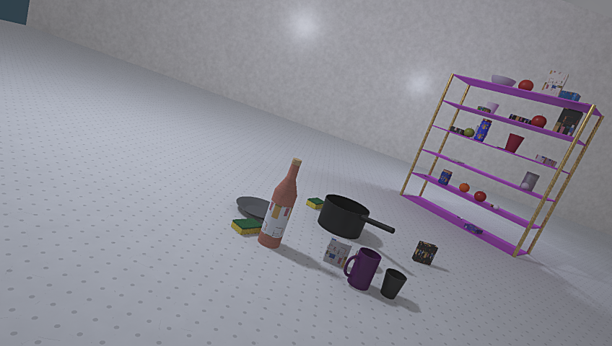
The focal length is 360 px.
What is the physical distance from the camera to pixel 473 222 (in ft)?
8.71

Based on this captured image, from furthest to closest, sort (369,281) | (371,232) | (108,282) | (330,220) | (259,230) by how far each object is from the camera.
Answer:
(371,232) > (330,220) > (259,230) > (369,281) > (108,282)

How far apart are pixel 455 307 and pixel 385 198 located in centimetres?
122.9

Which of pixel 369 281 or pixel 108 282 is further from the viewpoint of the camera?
pixel 369 281

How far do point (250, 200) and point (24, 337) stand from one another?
93.5 cm

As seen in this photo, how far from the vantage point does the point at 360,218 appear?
145.9cm

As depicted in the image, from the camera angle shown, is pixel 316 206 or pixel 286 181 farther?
pixel 316 206

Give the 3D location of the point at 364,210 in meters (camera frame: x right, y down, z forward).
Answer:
(0.257, 0.164, 1.594)

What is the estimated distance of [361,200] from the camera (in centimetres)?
215.8

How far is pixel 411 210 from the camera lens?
2.33 m

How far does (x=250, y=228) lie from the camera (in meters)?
1.21

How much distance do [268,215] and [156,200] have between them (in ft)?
1.29

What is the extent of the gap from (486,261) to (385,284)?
1.00 meters

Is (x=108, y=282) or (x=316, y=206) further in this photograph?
(x=316, y=206)

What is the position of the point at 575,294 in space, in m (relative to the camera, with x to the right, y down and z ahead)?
(1.363, 0.615, 1.824)

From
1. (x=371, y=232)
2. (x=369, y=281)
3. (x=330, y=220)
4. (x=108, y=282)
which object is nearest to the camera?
(x=108, y=282)

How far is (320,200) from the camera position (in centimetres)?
175.0

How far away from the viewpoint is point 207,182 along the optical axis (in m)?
1.55

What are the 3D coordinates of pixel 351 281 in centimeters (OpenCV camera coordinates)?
(14.0, 33.7, 112.0)

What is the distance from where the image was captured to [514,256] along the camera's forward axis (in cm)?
209.8

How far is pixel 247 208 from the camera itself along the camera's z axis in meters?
1.42

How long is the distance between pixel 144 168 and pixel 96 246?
63.8cm

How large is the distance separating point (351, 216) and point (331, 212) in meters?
0.08
